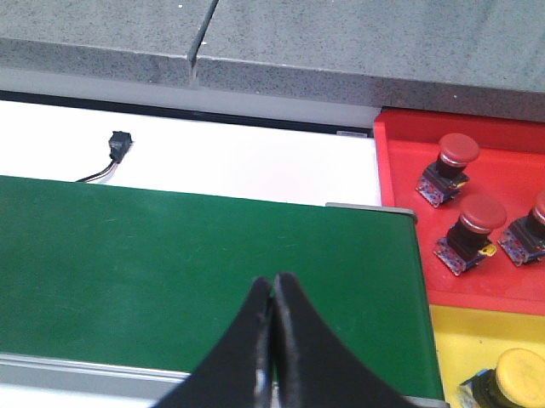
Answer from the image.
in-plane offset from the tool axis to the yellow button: Right 0.158 m / down 0.130 m.
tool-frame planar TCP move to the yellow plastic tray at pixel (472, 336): Right 0.169 m / down 0.170 m.
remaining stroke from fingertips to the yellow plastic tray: 0.200 m.
